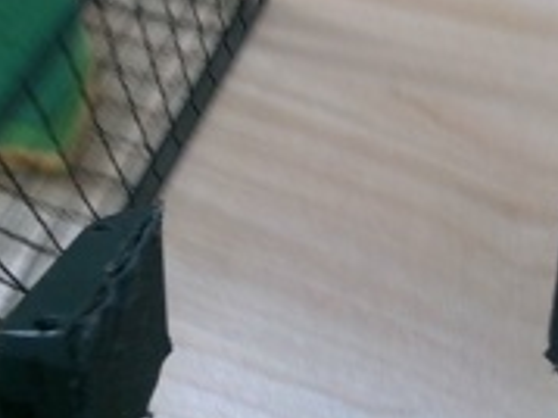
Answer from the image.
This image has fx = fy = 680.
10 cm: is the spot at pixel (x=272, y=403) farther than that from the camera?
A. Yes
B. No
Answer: A
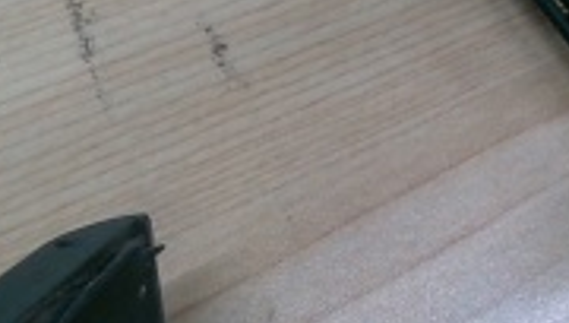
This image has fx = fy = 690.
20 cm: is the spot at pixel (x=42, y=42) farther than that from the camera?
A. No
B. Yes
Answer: A
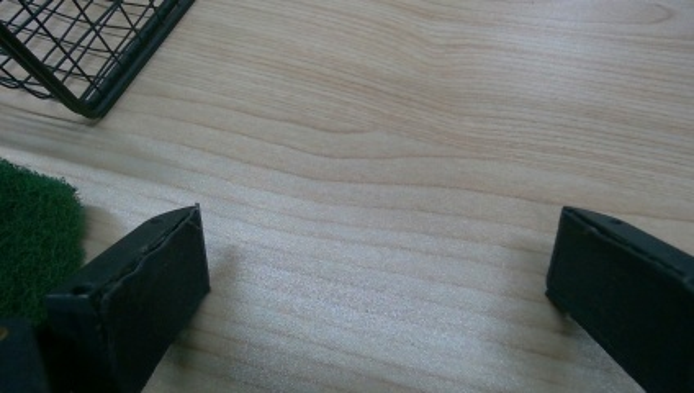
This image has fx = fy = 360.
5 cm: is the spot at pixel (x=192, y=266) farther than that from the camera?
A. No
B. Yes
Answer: B
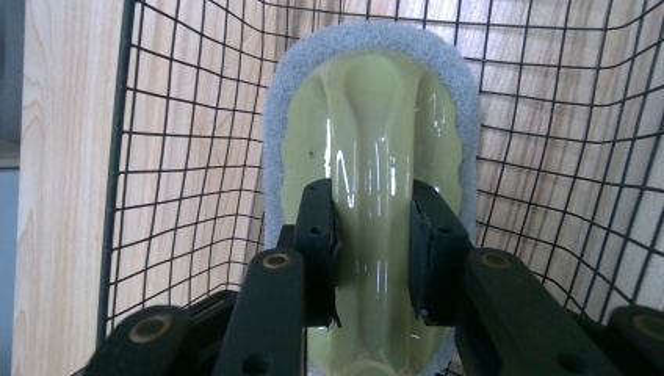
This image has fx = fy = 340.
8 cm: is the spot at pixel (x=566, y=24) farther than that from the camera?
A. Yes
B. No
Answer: A
